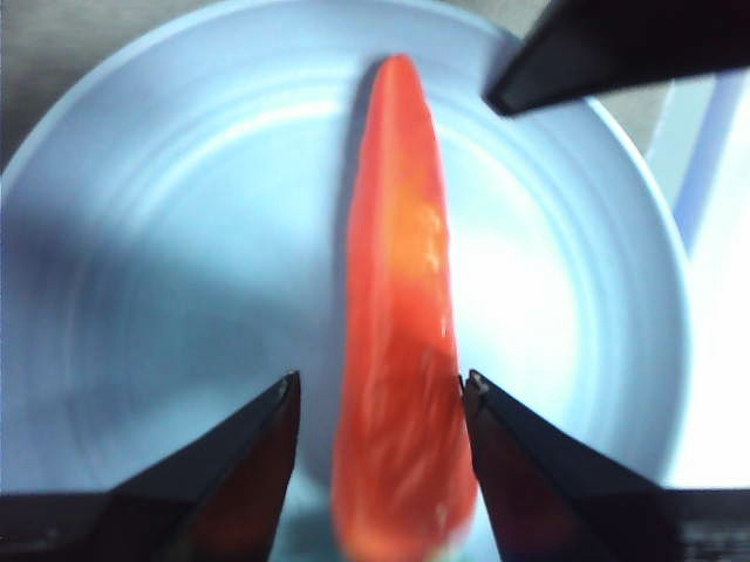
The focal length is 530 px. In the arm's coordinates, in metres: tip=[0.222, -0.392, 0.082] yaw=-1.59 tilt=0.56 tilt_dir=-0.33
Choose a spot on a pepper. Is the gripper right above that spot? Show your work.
Pepper: at (404, 485)
Spot straight below the gripper: (374, 387)
Error right in the image ≈ 0.007 m
Error up in the image ≈ -0.025 m
Image right, in the arm's axes = (cos(yaw), sin(yaw)) = (cos(-1.59), sin(-1.59)) = (-0.019, -1.000)
Image up, in the arm's axes = (-sin(yaw), cos(yaw)) = (1.000, -0.019)
Move = error right · image right + error up · image up = 0.007 · (-0.019, -1.000) + (-0.025) · (1.000, -0.019) = (-0.025, -0.007) m
Goal = tip + move = (0.222, -0.392) + (-0.025, -0.007) = (0.197, -0.399) m
Distance to move = √((-0.025)² + (-0.007)²) = 0.026 m
Lined up (within 0.02 m)? 0.026 ≥ 0.02, so no
